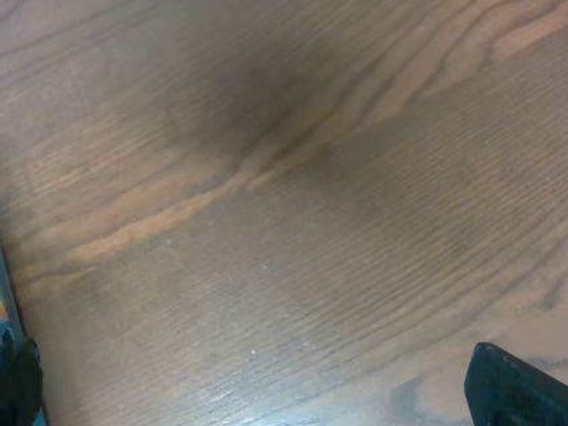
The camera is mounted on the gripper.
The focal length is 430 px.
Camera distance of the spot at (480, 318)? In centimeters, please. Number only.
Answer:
31.5
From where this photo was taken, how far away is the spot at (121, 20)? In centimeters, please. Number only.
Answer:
38.9
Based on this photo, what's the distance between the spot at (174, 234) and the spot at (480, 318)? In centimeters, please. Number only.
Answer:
23.6
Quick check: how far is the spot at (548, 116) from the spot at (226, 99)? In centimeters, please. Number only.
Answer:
25.2
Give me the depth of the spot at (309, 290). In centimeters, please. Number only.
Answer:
32.6
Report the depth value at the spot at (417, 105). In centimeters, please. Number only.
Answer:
35.2
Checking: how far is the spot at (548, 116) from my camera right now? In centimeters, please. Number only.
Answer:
34.3
